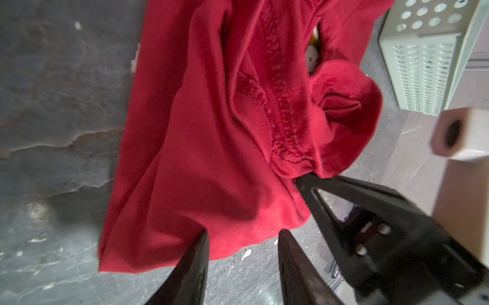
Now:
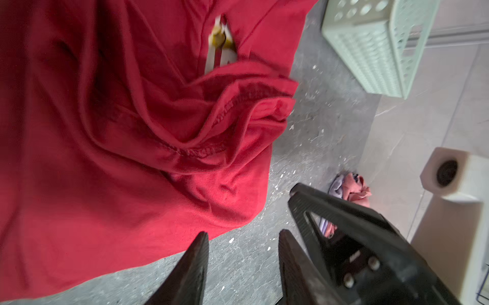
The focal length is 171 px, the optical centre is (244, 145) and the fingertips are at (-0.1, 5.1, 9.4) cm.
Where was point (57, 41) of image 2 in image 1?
[221, 12]
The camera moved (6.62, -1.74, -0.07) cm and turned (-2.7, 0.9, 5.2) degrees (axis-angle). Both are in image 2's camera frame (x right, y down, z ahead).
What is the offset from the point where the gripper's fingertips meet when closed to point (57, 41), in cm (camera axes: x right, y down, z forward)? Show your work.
Match in image 1: (221, 12)
Lens distortion: small
With the camera's turn undone = (221, 12) rotated by (2.7, -0.9, -5.2) degrees = (204, 1)
Shift in x = 204 − 57 = 147 px
Pixels from centre = 204 − 244 = -40 px
Depth = (focal length × move right − pixels from centre × move ahead) / shift = (171 × 6.62 − (-40) × (-0.07)) / 147 = (1132.02 − 2.8) / 147 = 1129.22 / 147 = 7.7 cm
Right of the camera ≈ -8.4 cm
Down from the camera ≈ -4.4 cm
From the fingertips = (right, down, depth) − fingertips = (-8.4, -4.4, 7.7) − (-0.1, 5.1, 9.4) = (-8.3, -9.5, -1.7) cm
Would closing now pinch that exact spot? no
